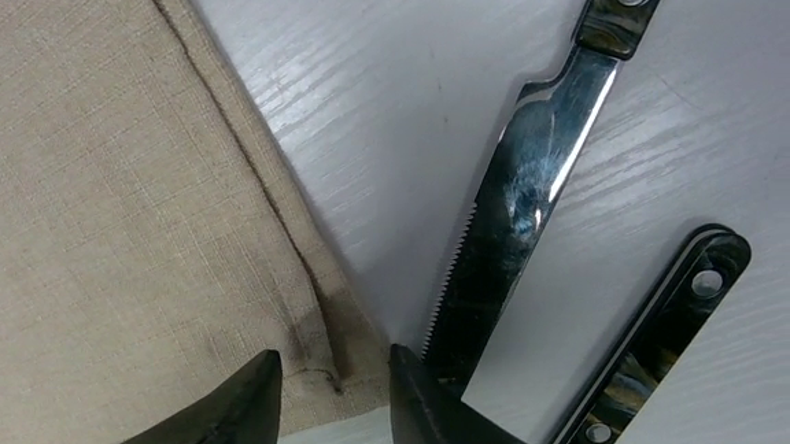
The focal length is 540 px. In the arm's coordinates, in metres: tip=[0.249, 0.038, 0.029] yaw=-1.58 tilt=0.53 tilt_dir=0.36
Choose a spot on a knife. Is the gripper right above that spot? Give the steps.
Knife: at (545, 136)
Spot straight below the gripper: (341, 348)
Offset right in the image: about 0.049 m
Offset up in the image: about 0.059 m
Image right, in the arm's axes = (cos(yaw), sin(yaw)) = (cos(-1.58), sin(-1.58)) = (-0.009, -1.000)
Image up, in the arm's axes = (-sin(yaw), cos(yaw)) = (1.000, -0.009)
Move = offset right * image right + offset up * image up = 0.049 * (-0.009, -1.000) + 0.059 * (1.000, -0.009) = (0.059, -0.050) m
Goal = tip + move = (0.249, 0.038) + (0.059, -0.050) = (0.308, -0.012) m
Distance to move = sqrt(0.059^2 + (-0.050)^2) = 0.077 m
Lined up (within 0.02 m)? 0.077 >= 0.02, so no
